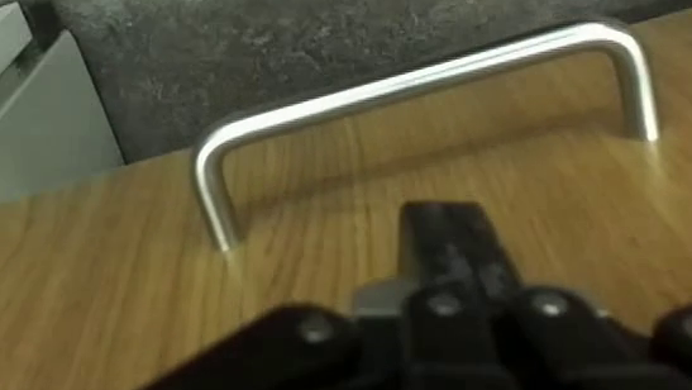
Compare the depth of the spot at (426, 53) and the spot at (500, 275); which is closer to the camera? spot at (500, 275)
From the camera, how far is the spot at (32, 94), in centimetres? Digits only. 81.6
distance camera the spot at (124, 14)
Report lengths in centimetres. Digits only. 98.9
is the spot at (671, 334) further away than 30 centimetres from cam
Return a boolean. False
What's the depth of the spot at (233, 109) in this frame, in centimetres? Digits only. 103.7
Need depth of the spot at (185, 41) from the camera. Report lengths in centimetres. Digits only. 100.3
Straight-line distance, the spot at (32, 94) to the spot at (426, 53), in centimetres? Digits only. 42.5
